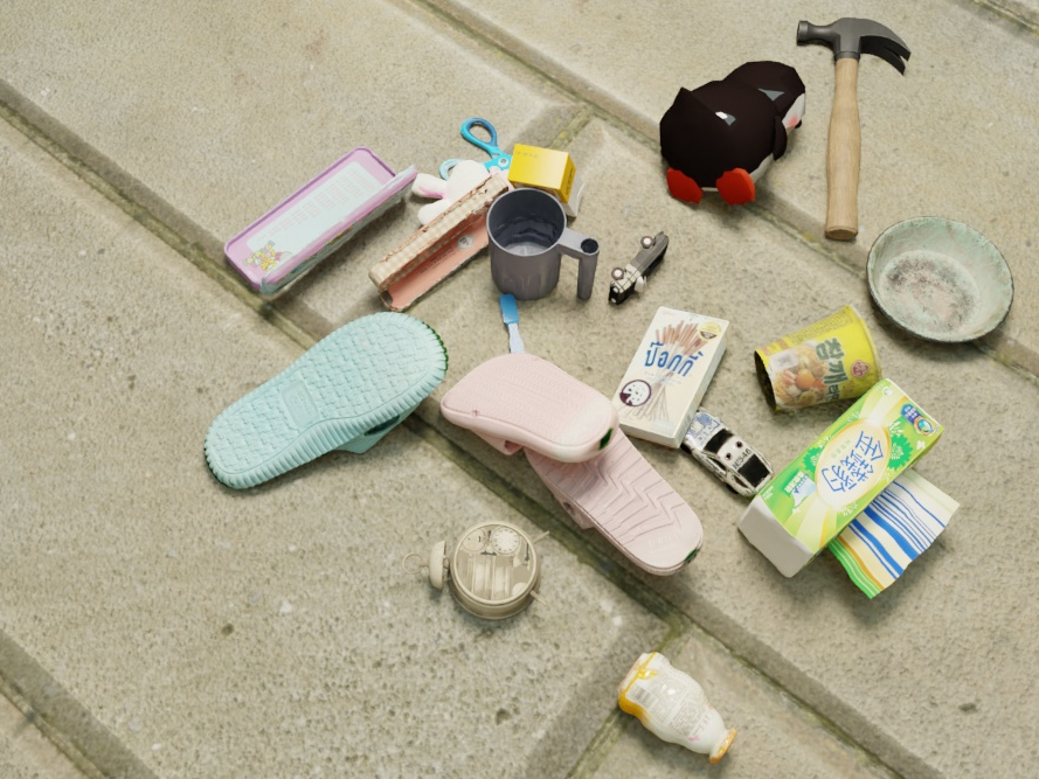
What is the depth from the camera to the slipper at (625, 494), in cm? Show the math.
Edges: (523, 452), (698, 552)
True size parallel to the image plane ≈ 19.9 cm
Size in pixels = sqrt((698 - 523)^2 + (552 - 452)^2) = 202 px
Focal length ≈ 1070 px
Distance = focal length * true size / size in pixels = 1070 * 19.9 / 202 = 105.4 cm
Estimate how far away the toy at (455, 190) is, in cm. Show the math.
Edges: (417, 214), (507, 172)
True size parallel to the image plane ≈ 11.4 cm
Size in pixels = sqrt((507 - 417)^2 + (214 - 172)^2) = 99 px
Distance = focal length * true size / size in pixels = 1070 * 11.4 / 99 = 123.2 cm
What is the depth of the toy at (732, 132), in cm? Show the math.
Edges: (659, 123), (801, 123)
True size parallel to the image plane ≈ 16.1 cm
Size in pixels = 801 - 659 = 142 px
Distance = focal length * true size / size in pixels = 1070 * 16.1 / 142 = 121.3 cm
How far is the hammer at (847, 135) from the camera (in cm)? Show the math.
Edges: (822, 25), (853, 240)
True size parallel to the image plane ≈ 25.7 cm
Size in pixels = sqrt((853 - 822)^2 + (240 - 25)^2) = 217 px
Distance = focal length * true size / size in pixels = 1070 * 25.7 / 217 = 126.7 cm
